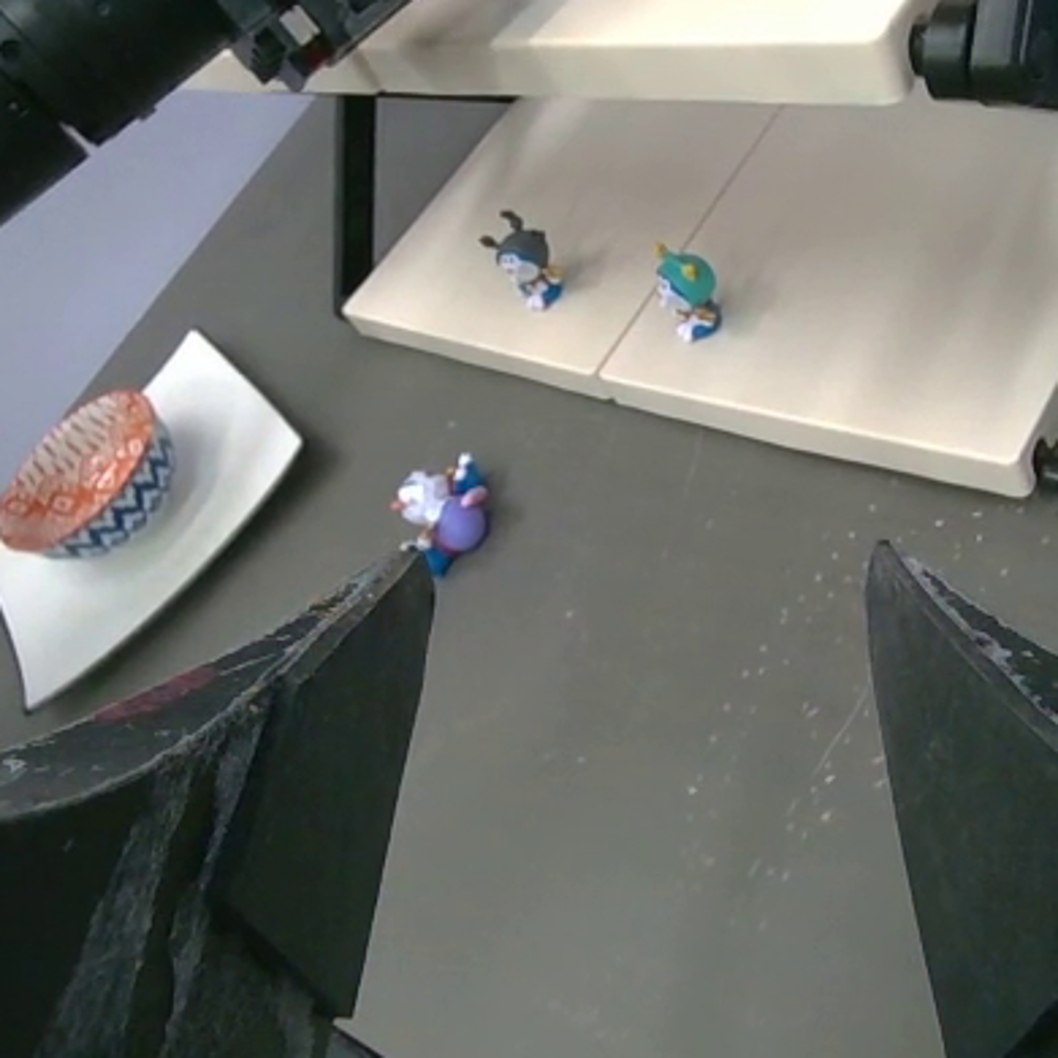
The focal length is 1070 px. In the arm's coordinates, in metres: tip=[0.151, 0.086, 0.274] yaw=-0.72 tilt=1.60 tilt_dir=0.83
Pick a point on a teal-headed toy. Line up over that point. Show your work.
Teal-headed toy: pixel (682, 275)
Spot straight below the gripper: (1007, 1008)
Gap right in the image ≈ -0.073 m
Gap up in the image ≈ 0.305 m
Image right, in the arm's axes = (cos(yaw), sin(yaw)) = (cos(-0.72), sin(-0.72)) = (0.752, -0.659)
Image up, in the arm's axes = (-sin(yaw), cos(yaw)) = (0.659, 0.752)
Move = gap right × image right + gap up × image up = -0.073 × (0.752, -0.659) + 0.305 × (0.659, 0.752) = (0.146, 0.277) m
Goal = tip + move = (0.151, 0.086) + (0.146, 0.277) = (0.297, 0.363) m
Distance to move = √(0.146² + 0.277²) = 0.313 m
Lined up already (within 0.02 m)? 0.313 ≥ 0.02, so no
